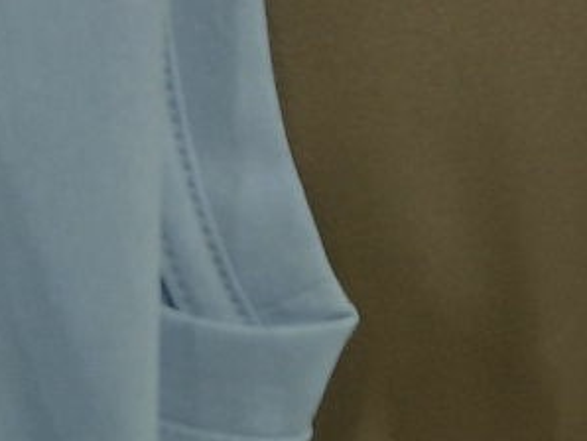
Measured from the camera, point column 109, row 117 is 5.1 inches away.
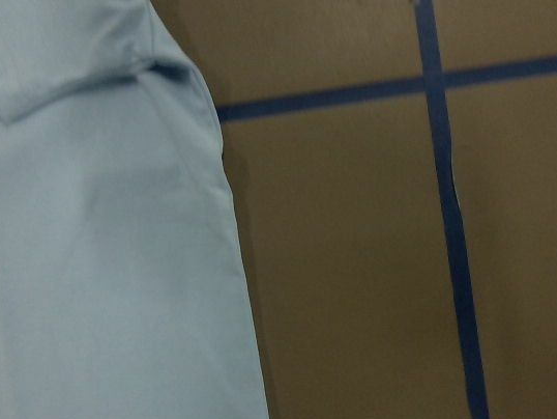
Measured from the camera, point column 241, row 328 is 10.3 inches away.
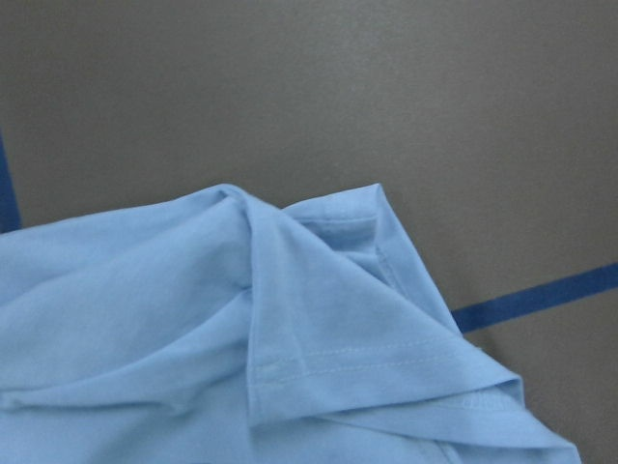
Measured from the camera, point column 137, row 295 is 6.2 inches away.
